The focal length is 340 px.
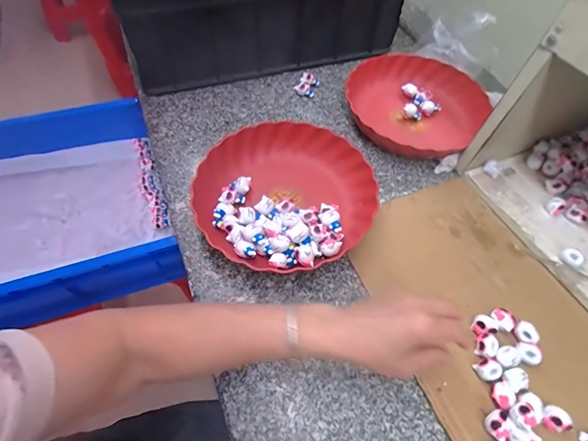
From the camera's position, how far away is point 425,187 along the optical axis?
1.763 feet

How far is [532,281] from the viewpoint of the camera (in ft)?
1.462

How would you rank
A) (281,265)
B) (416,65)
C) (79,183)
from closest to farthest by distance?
(281,265) < (416,65) < (79,183)

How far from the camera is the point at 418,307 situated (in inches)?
12.07

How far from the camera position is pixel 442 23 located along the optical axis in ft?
2.042

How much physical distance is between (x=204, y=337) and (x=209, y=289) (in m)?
0.132

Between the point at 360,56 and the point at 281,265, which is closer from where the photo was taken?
the point at 281,265

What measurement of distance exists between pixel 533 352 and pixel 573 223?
0.751 feet

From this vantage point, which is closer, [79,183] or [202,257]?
[202,257]

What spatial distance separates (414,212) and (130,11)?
0.518 meters

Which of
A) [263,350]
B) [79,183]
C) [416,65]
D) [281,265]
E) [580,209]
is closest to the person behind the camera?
[263,350]

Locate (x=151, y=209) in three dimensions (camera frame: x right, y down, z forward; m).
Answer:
(-0.301, -0.024, 0.729)

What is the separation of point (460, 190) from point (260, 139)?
32.0 centimetres

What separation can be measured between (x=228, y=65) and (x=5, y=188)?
1.902 ft

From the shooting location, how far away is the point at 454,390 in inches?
14.60

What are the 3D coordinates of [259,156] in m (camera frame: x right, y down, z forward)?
(-0.053, -0.099, 0.530)

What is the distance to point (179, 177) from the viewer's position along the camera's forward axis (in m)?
0.527

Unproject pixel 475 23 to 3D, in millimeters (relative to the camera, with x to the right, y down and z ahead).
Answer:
(303, -329, 571)

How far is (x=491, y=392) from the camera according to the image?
0.367 m

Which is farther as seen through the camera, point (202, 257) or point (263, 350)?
point (202, 257)

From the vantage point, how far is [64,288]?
1.907ft

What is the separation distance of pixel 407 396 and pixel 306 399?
0.110m

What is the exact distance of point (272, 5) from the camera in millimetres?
582
